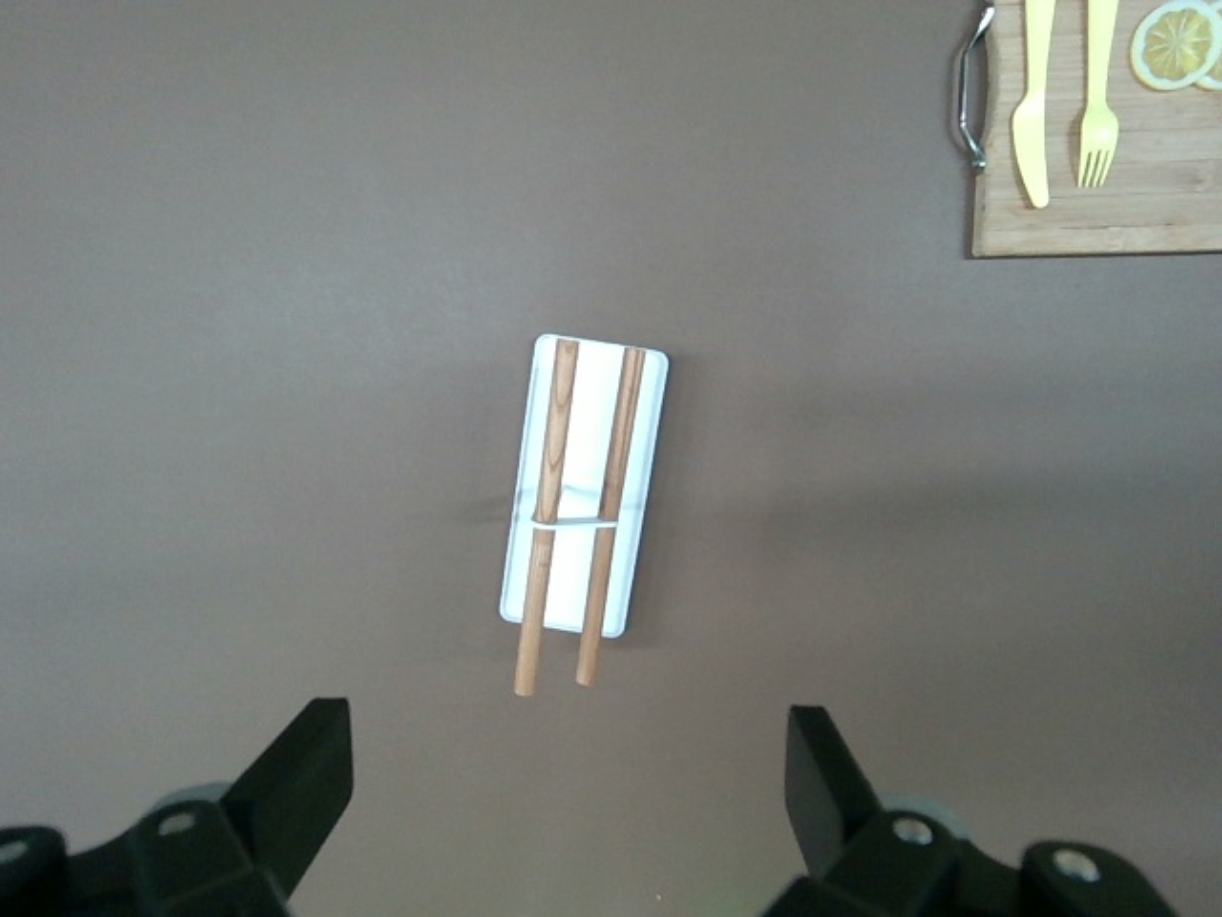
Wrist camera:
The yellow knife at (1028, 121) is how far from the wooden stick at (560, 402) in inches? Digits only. 16.0
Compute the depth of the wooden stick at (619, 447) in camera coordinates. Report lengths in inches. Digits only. 19.6
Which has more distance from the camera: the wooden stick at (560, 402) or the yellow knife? yellow knife
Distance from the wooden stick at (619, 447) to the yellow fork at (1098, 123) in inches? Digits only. 16.8
